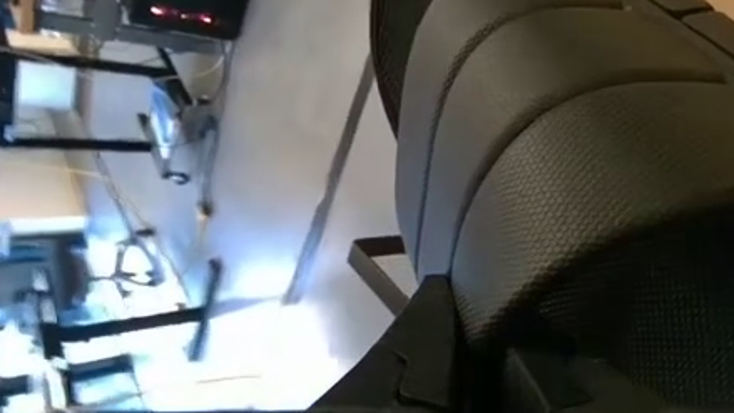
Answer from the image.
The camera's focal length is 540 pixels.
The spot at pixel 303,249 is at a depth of 2.40 metres.
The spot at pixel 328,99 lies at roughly 2.22 metres from the camera.
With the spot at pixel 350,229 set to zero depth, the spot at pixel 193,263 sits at 1.43 metres.
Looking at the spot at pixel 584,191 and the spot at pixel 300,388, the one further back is the spot at pixel 300,388.
